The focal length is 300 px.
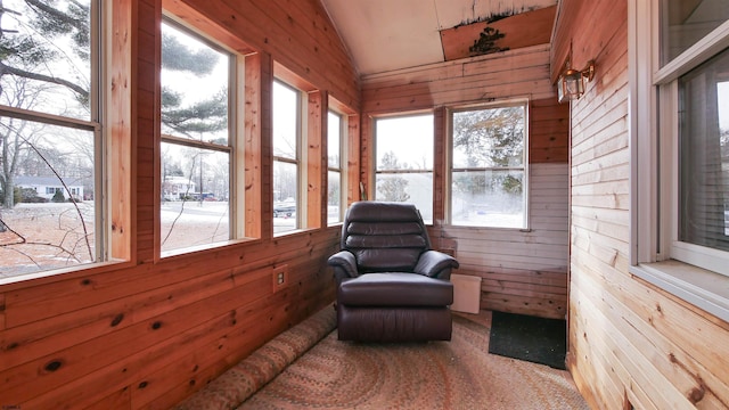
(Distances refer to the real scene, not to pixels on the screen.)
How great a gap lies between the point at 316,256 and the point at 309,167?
837 millimetres

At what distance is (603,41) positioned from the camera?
4.88 feet

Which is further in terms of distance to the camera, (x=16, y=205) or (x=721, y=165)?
(x=16, y=205)

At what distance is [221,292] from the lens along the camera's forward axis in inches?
69.4

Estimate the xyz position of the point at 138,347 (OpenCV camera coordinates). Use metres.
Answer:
(-1.01, 0.64, 1.34)

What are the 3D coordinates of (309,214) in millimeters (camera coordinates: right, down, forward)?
(-532, 93, 2896)

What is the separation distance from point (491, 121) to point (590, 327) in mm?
2213

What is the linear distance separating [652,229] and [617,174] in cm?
29

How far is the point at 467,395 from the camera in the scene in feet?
5.65

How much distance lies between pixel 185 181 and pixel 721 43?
224 cm

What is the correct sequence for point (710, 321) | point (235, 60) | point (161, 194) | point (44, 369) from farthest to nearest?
point (235, 60) → point (161, 194) → point (44, 369) → point (710, 321)

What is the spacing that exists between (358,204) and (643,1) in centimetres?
228

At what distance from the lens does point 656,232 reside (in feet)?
3.60

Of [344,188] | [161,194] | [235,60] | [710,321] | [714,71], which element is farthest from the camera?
[344,188]

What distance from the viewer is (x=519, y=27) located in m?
2.75

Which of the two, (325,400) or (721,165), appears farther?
(325,400)

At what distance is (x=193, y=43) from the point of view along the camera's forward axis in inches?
70.1

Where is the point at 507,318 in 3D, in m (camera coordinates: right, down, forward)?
(1.37, 1.09, 2.88)

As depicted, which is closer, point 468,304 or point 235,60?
point 235,60

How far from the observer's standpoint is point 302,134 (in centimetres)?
286

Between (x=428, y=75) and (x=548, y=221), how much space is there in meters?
1.98

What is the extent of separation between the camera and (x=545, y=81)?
2918mm

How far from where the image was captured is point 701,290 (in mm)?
787
